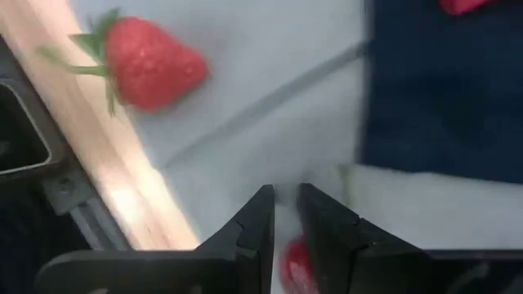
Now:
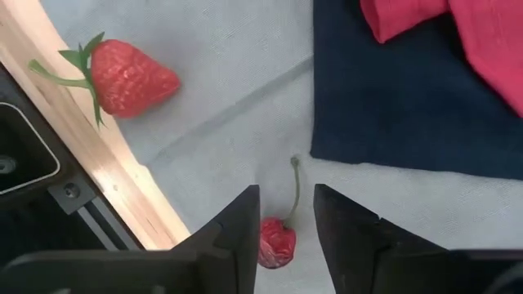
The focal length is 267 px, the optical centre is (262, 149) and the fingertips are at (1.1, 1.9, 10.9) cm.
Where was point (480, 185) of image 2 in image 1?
out of view
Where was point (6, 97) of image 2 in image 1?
[4, 76]
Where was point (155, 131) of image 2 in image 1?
[176, 129]
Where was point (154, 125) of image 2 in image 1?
[173, 121]
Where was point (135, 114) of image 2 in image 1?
[153, 107]
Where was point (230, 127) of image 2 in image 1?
[263, 125]
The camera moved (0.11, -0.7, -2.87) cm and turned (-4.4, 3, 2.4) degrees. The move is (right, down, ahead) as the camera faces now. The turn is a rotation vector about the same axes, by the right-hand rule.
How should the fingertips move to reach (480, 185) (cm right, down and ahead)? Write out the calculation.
In image 1: out of view, so can't triangulate
Estimated depth ≈ 11.5 cm
Right of the camera ≈ 9.6 cm
Down from the camera ≈ 1.6 cm
From the fingertips = (right, down, depth) − fingertips = (9.6, 1.6, 11.5) − (1.1, 1.9, 10.9) = (8.5, -0.3, 0.6) cm
Between the fingers? no
